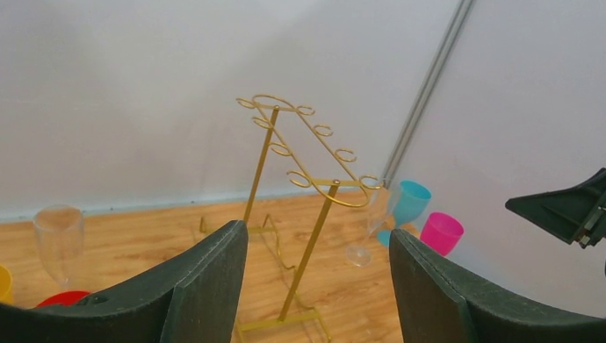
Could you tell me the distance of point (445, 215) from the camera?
0.851m

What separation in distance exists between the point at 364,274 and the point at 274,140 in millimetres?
388

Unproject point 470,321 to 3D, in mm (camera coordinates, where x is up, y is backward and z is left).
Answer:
(-27, -67, -30)

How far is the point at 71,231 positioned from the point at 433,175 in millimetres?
912

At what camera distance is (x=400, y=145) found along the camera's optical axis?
1.175 meters

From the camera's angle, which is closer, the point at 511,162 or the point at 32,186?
the point at 32,186

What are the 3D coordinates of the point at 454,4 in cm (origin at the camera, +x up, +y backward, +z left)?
(43.2, -97.3, -39.3)

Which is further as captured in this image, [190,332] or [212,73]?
[212,73]

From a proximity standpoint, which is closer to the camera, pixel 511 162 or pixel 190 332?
pixel 190 332

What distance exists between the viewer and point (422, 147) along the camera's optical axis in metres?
1.124

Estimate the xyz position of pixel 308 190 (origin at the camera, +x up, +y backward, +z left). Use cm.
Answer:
(-5.6, -109.1, -1.7)

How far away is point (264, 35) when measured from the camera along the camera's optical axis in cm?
78.8

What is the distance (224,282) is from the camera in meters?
0.115

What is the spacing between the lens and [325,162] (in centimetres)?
108.1

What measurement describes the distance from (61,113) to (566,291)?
1087mm

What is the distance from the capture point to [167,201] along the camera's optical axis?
0.902 meters

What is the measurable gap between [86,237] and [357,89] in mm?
700

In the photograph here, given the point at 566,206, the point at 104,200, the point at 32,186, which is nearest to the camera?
the point at 566,206

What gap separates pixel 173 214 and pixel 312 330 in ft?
1.321

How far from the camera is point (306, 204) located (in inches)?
40.56

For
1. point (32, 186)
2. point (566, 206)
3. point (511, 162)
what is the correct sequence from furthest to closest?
1. point (511, 162)
2. point (32, 186)
3. point (566, 206)

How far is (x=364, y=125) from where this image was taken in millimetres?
1070

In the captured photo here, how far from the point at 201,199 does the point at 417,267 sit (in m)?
0.892
